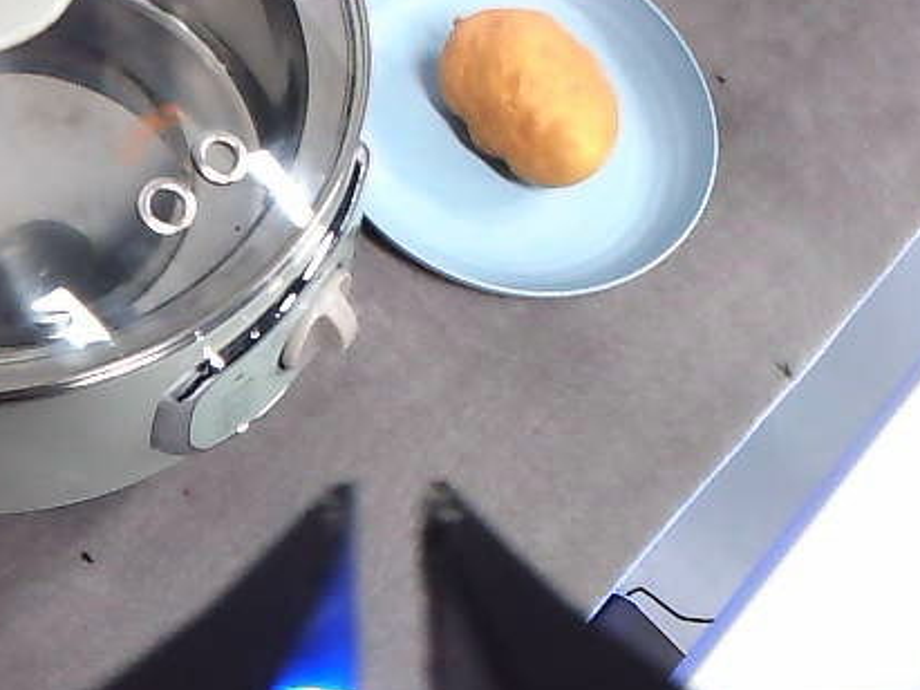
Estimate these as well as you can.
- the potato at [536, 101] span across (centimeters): 6
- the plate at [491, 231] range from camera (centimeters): 47
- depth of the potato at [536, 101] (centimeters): 44
